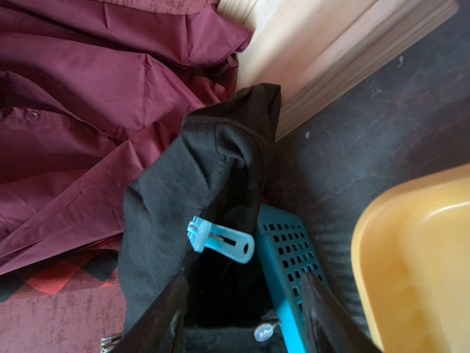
Prompt: How far are you from the yellow plastic tray at (x=440, y=244)? Measure from the fingertips. [cm] Return JSON.
Response: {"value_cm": 15.3}

